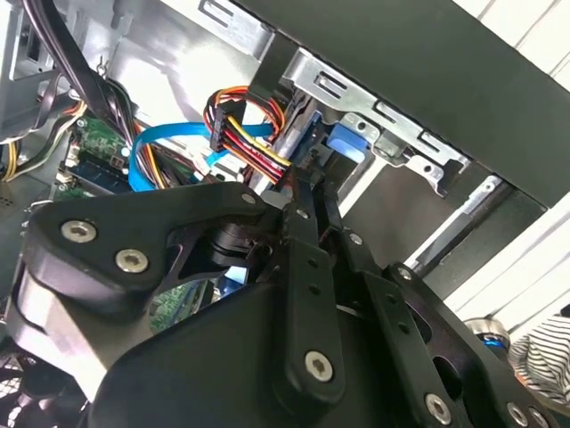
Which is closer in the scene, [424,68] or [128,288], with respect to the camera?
[128,288]

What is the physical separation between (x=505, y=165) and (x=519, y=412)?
0.092 meters

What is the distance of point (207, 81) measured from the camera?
0.967 ft

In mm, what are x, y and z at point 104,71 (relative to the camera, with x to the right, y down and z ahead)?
(-119, -94, 234)

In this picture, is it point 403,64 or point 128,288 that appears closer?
point 128,288

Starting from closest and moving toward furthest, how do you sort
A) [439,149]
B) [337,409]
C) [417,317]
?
[337,409] < [417,317] < [439,149]

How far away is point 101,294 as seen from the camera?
65 millimetres

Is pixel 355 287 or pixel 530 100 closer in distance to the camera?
pixel 355 287

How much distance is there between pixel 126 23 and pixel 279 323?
0.229 metres

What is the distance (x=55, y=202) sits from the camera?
2.86 inches

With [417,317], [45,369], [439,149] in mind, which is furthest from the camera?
[45,369]

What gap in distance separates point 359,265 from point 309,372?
55mm

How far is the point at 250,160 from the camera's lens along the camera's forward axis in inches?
6.07

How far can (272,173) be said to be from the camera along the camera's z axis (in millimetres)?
154

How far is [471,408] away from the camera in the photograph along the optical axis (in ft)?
0.273

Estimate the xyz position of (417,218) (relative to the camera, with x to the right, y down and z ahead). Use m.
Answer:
(0.074, 0.003, 0.195)

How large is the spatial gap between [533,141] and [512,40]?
19.9 centimetres

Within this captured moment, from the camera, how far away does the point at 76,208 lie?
74mm

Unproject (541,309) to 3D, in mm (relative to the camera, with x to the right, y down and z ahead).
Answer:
(298, 112, 402)

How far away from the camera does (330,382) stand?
61 mm

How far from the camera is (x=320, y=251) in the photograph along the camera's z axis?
0.317 feet

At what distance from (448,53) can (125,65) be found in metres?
0.264
